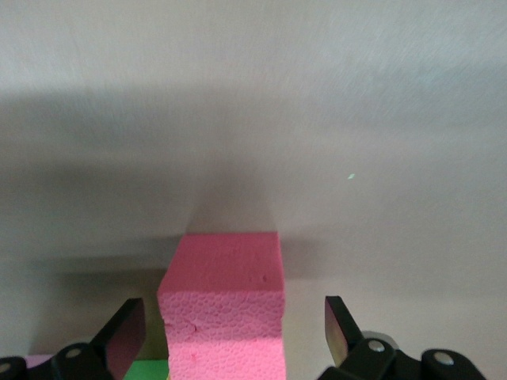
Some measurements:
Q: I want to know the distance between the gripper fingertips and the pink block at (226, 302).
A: 0.029 meters.
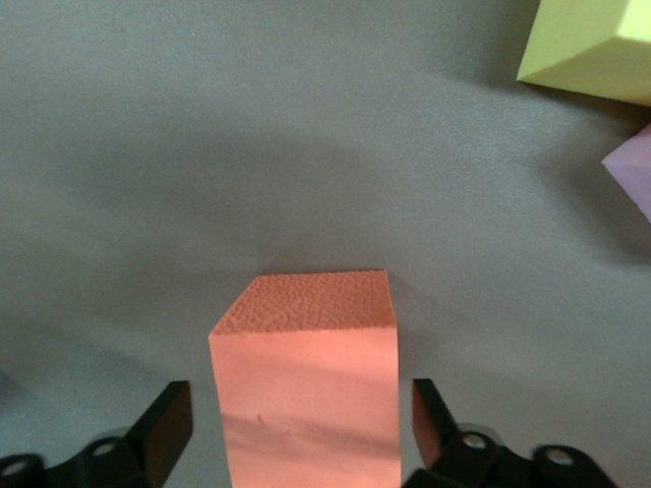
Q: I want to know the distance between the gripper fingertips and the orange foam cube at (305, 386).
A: 0.047 meters.
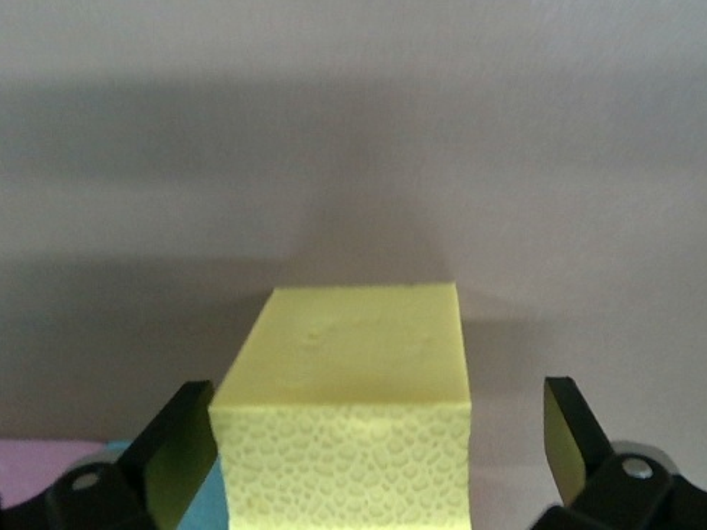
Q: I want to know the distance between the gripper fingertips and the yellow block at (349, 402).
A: 0.045 meters.
